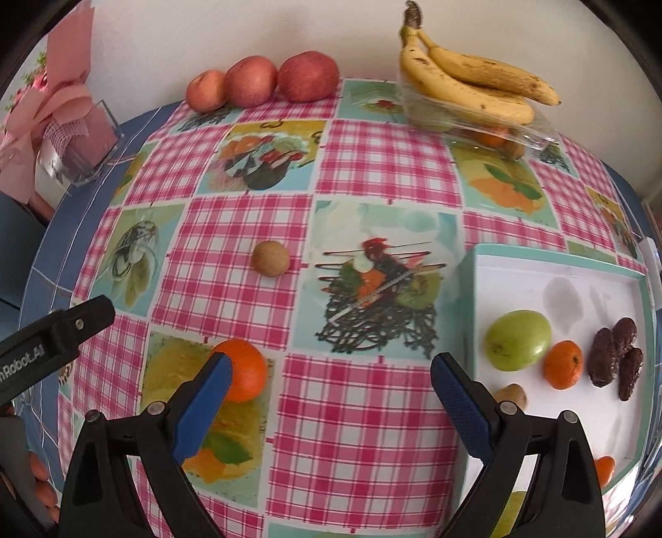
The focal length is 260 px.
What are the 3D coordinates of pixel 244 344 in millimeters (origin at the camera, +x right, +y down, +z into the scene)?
(-50, 35, 140)

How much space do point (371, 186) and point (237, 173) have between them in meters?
0.13

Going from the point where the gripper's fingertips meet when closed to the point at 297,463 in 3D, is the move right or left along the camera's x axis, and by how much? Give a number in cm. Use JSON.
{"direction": "left", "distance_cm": 2.2}

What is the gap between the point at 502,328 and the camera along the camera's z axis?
0.400 ft

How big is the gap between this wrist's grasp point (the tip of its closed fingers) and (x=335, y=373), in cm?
3.0

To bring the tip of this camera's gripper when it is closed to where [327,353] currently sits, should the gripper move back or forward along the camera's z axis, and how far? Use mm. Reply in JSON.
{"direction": "forward", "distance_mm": 28}

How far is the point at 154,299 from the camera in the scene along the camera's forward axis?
179mm

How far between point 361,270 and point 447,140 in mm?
183

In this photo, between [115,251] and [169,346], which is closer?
[169,346]

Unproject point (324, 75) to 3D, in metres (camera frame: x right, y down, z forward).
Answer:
(-0.007, -0.244, 0.223)

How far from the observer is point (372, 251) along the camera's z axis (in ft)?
0.59

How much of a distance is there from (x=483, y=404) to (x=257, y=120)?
1.086 feet

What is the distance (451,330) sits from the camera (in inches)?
6.14

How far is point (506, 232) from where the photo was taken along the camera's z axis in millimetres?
172

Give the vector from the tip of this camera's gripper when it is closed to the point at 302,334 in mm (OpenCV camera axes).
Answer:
(-19, -4, 34)

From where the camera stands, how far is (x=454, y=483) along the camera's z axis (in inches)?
4.21

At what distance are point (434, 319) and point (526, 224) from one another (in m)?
0.13

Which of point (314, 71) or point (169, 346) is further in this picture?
point (314, 71)

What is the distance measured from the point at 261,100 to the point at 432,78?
21.4cm

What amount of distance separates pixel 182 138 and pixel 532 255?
1.315 ft

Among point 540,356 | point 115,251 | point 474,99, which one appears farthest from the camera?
point 115,251

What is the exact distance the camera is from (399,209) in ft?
0.61

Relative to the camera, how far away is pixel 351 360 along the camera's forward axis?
6.09 inches

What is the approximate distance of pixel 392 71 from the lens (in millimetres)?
262

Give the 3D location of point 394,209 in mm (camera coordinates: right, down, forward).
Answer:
(50, -58, 187)

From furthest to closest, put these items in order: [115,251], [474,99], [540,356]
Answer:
[115,251]
[474,99]
[540,356]

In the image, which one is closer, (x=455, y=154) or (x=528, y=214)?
(x=528, y=214)
